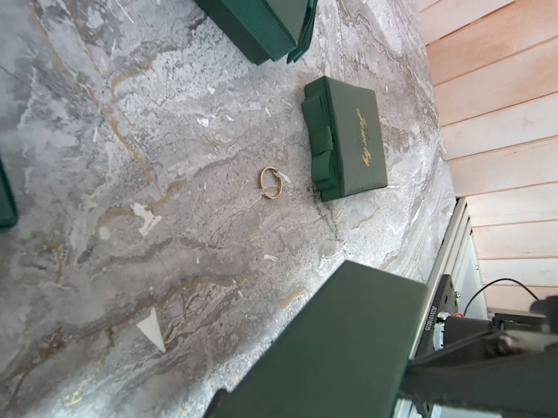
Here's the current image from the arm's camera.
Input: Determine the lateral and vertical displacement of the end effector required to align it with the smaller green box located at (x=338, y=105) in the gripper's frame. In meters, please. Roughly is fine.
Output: Right 0.05 m / up 0.07 m.
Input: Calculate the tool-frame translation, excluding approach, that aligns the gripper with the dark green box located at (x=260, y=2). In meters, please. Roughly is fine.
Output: Left 0.01 m / up 0.12 m.
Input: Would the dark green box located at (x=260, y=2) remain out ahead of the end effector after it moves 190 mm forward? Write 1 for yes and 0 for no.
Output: 0
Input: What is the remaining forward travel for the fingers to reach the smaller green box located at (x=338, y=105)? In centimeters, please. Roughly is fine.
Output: Roughly 17 cm.
